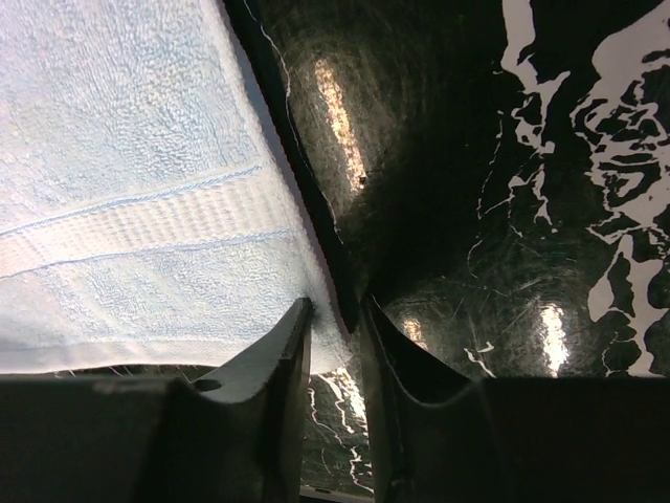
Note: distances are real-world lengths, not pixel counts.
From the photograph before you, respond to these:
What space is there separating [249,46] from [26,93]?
0.09 m

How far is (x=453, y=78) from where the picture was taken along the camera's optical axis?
0.10 metres

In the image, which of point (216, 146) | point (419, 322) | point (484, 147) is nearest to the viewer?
point (484, 147)

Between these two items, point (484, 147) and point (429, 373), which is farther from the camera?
point (484, 147)

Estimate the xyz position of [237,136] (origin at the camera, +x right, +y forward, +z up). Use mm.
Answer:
(-31, 123, 36)

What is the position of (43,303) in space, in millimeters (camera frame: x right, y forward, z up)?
(-153, 210, -24)

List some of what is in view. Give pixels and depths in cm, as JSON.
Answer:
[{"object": "table", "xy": [471, 157], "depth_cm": 10.9}, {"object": "blue towel", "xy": [127, 157], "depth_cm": 14.0}]

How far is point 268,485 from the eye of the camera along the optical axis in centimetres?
7.3

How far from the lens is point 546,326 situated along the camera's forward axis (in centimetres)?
13.0

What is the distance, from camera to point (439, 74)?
10.0 cm

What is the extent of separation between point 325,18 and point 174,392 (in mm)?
96

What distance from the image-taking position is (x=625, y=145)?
0.10m

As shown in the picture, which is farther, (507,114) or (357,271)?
(357,271)

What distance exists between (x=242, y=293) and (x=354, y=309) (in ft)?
0.14

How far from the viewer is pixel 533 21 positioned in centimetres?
8.8

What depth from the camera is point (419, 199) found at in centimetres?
12.1

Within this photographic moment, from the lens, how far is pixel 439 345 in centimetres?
15.1

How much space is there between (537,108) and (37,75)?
0.15 metres
